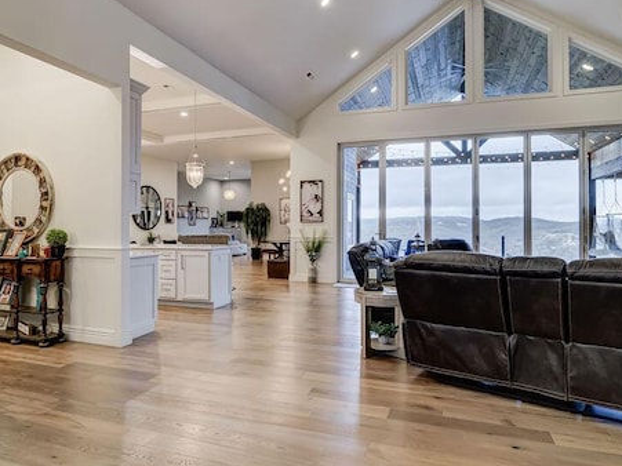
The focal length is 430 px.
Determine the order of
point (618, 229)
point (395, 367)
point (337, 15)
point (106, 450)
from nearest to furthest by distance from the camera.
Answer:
point (106, 450) → point (395, 367) → point (337, 15) → point (618, 229)

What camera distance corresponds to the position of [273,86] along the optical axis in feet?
22.6

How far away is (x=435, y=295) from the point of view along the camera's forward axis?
10.1 feet

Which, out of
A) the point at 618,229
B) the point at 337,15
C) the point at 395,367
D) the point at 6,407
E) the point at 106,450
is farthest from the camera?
the point at 618,229

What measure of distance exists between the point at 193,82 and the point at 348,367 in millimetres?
3721

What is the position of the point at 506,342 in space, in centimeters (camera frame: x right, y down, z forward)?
(128, 72, 292)

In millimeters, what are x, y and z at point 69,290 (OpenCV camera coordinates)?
(-2419, 571, 4181)

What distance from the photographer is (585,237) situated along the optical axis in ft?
23.9

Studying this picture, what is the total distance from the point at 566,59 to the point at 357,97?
346cm

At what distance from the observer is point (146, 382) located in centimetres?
312

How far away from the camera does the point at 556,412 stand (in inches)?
109

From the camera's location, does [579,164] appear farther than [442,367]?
Yes

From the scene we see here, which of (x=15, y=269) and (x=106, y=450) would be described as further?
(x=15, y=269)

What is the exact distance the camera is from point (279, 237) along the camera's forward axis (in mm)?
13855

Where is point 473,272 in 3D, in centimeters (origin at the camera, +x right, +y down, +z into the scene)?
(106, 25, 289)

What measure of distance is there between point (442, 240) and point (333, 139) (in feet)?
9.46

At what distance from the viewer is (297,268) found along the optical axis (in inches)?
343

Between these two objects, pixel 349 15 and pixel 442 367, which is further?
pixel 349 15

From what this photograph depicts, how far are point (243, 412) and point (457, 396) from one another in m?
1.45

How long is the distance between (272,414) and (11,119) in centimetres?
415

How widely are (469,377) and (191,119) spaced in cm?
694

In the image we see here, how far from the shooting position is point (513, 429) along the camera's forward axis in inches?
99.6

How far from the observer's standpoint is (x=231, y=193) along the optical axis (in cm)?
1570
